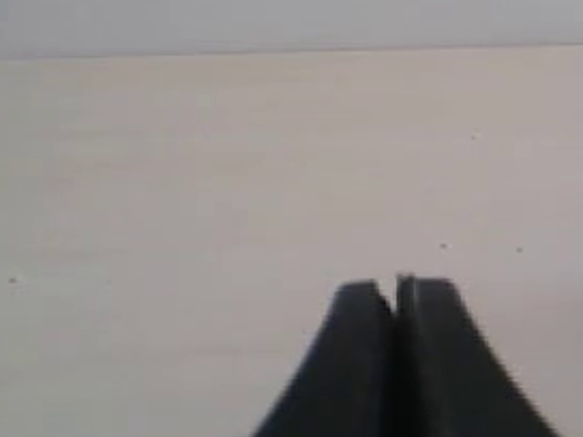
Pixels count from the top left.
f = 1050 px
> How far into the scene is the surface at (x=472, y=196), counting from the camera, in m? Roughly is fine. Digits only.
0.56
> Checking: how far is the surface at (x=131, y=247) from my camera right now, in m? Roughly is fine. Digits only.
0.52
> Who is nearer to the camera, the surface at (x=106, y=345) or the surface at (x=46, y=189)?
surface at (x=106, y=345)
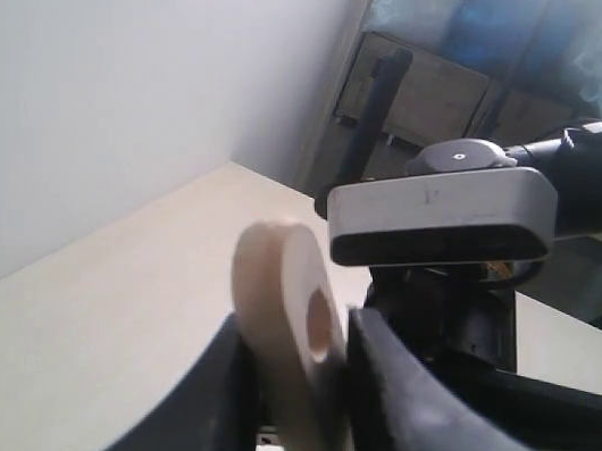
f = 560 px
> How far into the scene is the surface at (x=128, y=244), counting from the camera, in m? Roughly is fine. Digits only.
0.66
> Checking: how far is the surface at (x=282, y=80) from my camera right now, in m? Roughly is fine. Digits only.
1.02
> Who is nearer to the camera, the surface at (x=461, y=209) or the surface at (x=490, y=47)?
surface at (x=461, y=209)
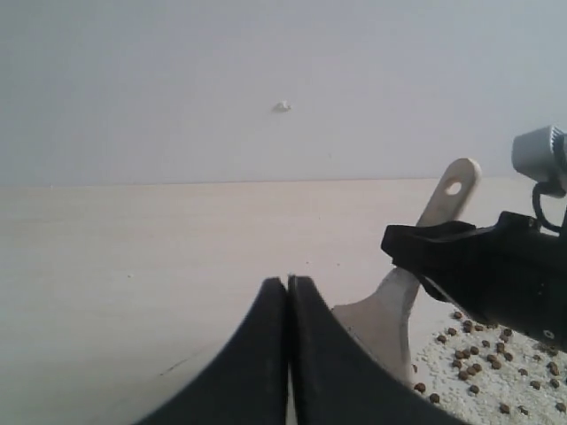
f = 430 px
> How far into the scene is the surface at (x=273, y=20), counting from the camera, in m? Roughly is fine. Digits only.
0.59
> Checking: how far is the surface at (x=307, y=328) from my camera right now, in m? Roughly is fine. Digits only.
0.09
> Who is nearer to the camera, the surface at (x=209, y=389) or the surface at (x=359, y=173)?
surface at (x=209, y=389)
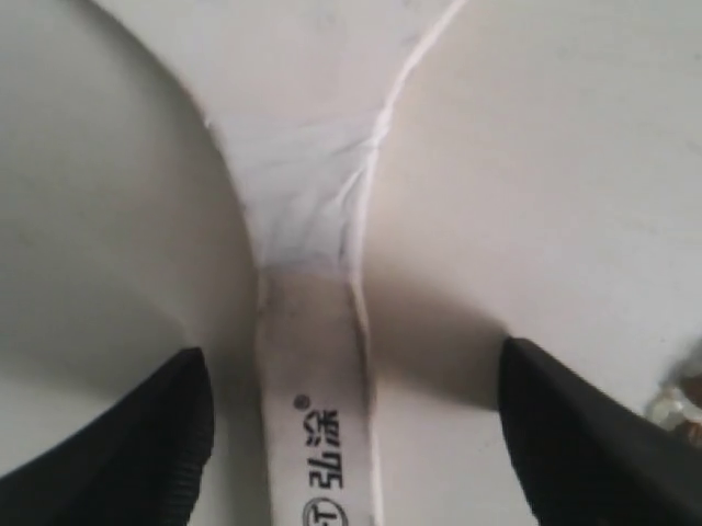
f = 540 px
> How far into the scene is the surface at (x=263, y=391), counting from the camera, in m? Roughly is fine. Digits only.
0.12
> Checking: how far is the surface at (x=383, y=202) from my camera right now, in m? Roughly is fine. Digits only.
0.12
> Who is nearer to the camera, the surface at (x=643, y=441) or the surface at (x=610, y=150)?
surface at (x=643, y=441)
